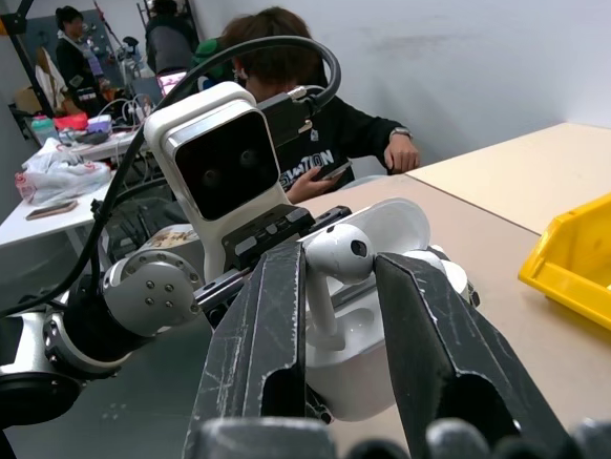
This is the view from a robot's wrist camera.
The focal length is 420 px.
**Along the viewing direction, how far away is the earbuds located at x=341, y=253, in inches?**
3.9 inches

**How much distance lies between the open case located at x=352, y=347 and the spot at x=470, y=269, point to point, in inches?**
14.2 inches

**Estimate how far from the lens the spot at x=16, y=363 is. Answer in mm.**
272 millimetres

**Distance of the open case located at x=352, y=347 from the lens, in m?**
0.129 metres

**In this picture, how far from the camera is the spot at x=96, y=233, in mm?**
241 millimetres

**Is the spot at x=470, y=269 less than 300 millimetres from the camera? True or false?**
False

